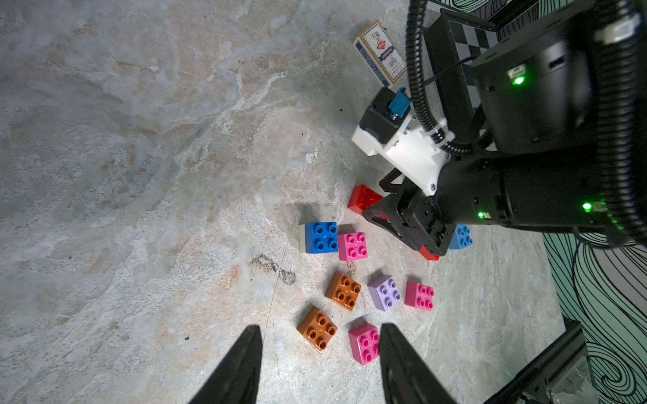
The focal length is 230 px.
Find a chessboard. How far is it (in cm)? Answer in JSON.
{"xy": [468, 38], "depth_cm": 46.4}
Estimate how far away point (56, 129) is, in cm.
20.2
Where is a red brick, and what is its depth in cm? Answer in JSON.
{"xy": [364, 198], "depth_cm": 30.8}
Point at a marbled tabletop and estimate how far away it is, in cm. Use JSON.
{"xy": [140, 175], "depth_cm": 22.3}
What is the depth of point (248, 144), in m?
0.272
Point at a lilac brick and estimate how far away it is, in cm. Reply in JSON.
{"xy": [384, 292], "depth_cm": 29.5}
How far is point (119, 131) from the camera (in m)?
0.221
